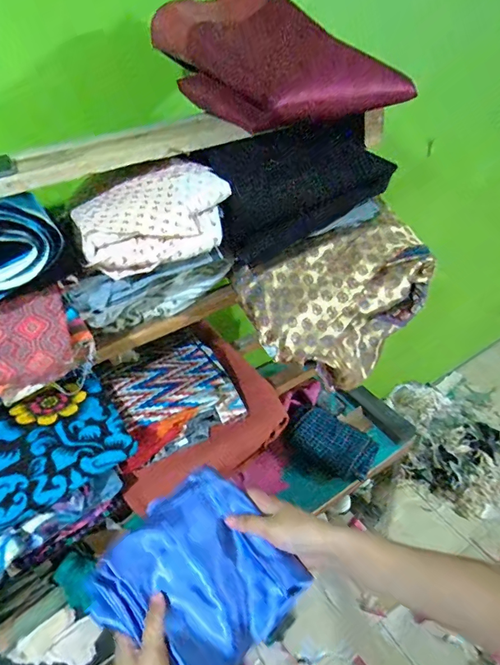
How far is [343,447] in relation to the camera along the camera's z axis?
35.80 inches

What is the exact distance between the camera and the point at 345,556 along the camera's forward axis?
0.392 meters

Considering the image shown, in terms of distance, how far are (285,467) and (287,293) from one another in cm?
51.0

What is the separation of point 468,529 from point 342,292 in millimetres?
1154

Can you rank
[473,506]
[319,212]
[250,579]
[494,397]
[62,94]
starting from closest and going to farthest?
1. [250,579]
2. [319,212]
3. [62,94]
4. [473,506]
5. [494,397]

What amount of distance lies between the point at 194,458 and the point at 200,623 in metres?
0.303

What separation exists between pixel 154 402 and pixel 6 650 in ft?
1.647

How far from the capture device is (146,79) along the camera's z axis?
808 mm

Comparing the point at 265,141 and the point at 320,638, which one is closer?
the point at 265,141

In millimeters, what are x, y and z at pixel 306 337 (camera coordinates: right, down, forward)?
(77, 7, 539)

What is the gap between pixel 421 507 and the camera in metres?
1.320

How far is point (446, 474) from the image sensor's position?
1407 mm

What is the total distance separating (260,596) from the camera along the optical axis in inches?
15.89

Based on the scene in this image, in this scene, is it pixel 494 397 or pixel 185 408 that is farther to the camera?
pixel 494 397

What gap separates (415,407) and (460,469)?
279mm

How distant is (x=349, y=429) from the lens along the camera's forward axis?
0.941 m

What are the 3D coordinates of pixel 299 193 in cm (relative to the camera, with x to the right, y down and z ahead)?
(7.2, -20.0, 57.4)

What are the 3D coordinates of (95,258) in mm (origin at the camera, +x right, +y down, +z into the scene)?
(-164, -79, 427)

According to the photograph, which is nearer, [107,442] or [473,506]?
[107,442]

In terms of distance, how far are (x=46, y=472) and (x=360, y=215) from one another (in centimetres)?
54.5

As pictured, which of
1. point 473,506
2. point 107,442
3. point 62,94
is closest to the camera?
point 107,442

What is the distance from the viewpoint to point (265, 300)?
0.558 metres

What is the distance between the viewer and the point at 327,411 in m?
0.969
